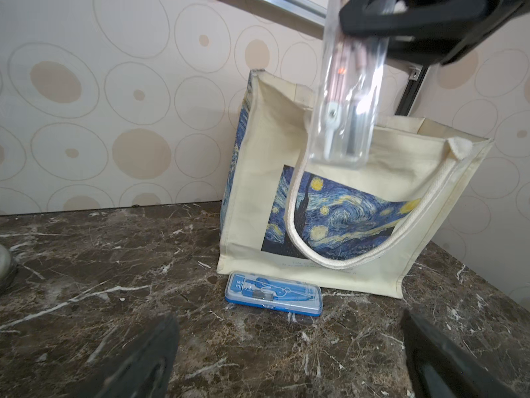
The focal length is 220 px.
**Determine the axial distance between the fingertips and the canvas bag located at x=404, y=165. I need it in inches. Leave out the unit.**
8.4

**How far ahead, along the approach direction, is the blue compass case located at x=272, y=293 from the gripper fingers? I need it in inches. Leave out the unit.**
7.6

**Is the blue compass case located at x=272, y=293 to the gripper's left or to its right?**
left

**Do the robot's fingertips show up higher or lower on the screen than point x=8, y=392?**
higher

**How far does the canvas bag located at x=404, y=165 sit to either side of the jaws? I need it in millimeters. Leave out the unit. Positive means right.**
148

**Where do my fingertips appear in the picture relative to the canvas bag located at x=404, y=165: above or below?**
below

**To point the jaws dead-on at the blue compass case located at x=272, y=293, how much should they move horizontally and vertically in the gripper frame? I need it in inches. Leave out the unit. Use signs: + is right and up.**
(-1.1, -7.9)

